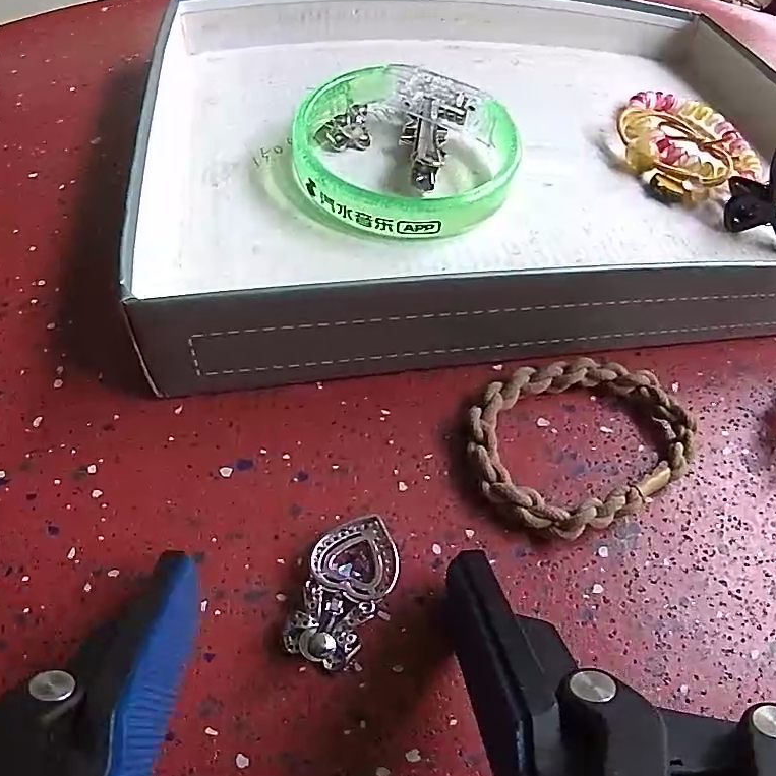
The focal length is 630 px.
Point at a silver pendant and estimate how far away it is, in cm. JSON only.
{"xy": [352, 560], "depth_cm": 12.6}
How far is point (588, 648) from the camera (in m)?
0.118
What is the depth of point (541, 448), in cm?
14.6
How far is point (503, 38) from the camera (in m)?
0.275
